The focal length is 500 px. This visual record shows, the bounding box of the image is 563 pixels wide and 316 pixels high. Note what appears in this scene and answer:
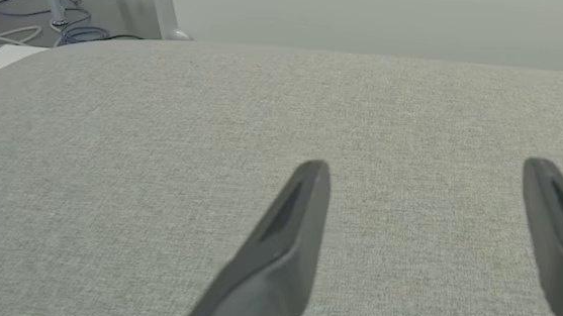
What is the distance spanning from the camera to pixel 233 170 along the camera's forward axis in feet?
1.05

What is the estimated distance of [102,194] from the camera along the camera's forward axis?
316 millimetres

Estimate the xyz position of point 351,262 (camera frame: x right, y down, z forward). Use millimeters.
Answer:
(35, 53, 251)

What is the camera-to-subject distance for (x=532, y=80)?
40.6 centimetres

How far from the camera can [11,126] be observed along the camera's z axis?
0.39 meters

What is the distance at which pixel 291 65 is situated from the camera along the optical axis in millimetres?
445

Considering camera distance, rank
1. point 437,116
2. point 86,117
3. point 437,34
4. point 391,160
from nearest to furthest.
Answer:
point 391,160, point 437,116, point 86,117, point 437,34

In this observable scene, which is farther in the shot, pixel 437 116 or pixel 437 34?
pixel 437 34

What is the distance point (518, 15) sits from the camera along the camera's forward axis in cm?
60.5

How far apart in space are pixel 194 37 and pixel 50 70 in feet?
1.17

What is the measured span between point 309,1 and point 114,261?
52.3 cm

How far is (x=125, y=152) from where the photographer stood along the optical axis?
347mm

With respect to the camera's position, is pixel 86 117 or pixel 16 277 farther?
pixel 86 117

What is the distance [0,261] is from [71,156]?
8.6 cm

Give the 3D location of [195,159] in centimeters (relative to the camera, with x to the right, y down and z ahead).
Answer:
(-5.2, 0.0, 33.3)

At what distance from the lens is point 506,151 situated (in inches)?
12.14

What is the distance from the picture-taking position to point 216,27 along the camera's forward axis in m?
0.78

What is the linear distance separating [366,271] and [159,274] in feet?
0.33

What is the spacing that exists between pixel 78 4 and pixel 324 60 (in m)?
1.41

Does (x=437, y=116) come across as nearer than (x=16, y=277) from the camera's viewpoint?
No

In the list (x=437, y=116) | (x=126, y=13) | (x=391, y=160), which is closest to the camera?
(x=391, y=160)

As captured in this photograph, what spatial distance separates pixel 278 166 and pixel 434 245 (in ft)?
0.37

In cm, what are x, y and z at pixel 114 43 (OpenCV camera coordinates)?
(-15.7, -11.2, 52.5)
